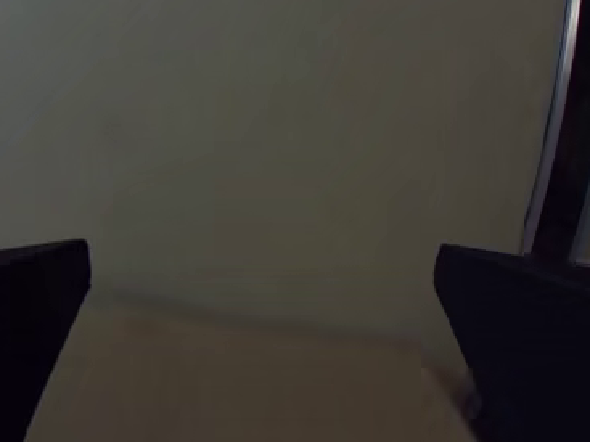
Question: How long would a straight line from the surface at [182, 254] to the surface at [357, 301] be?
Answer: about 8.1 inches

Question: How far back is the surface at [304, 381] relative to the surface at [499, 347], as seen by the camera?
Answer: about 17.0 inches

Question: Depth comparison between the surface at [182, 254] and the surface at [315, 396]: which is farther?
Answer: the surface at [182, 254]

